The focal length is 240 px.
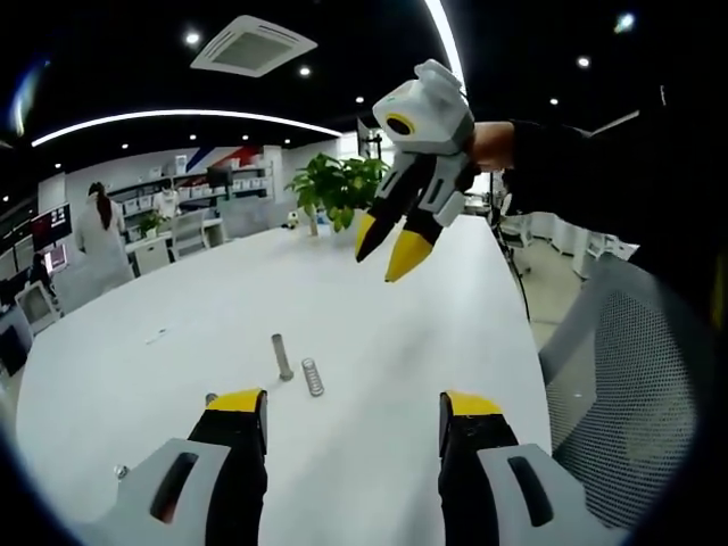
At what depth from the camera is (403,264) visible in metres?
0.201

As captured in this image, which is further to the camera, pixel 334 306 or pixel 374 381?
pixel 334 306

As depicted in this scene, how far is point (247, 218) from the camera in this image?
2052 millimetres

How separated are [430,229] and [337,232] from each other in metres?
0.623

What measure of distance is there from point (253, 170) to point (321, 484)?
6651mm

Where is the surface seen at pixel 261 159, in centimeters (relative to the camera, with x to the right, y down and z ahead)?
(-265.3, -334.9, 553.2)

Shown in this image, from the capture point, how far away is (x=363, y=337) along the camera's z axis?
1.081ft

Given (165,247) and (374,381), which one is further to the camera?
(165,247)

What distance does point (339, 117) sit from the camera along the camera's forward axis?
15.518 ft

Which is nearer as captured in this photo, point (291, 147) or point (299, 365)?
point (299, 365)

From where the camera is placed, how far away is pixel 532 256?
3.474 metres

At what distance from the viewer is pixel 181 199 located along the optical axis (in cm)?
377.1

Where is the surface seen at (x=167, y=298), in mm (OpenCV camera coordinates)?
(-490, 40, 474)

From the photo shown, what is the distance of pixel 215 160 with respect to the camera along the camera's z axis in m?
4.629

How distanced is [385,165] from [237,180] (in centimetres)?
573.6

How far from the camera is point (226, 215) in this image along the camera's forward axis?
183.7cm

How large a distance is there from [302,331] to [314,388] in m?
0.123

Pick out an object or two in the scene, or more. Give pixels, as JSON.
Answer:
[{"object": "ceiling air vent", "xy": [251, 44]}]
